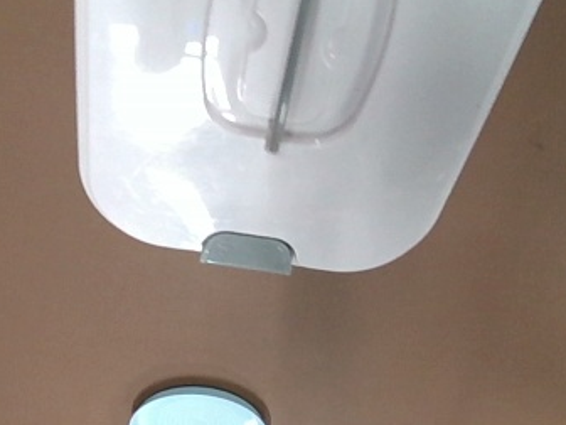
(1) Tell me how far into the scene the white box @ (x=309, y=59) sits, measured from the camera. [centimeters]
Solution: It's 37.3 centimeters away.
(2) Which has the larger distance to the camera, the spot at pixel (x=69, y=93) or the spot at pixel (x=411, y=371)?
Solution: The spot at pixel (x=411, y=371) is deeper.
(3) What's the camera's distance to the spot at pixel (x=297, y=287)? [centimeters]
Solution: It's about 68.9 centimeters away.
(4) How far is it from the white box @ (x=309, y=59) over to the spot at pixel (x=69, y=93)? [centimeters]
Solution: ~26.1 centimeters
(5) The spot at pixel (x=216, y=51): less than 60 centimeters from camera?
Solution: yes
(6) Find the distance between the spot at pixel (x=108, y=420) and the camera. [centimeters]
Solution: Roughly 84.0 centimeters.
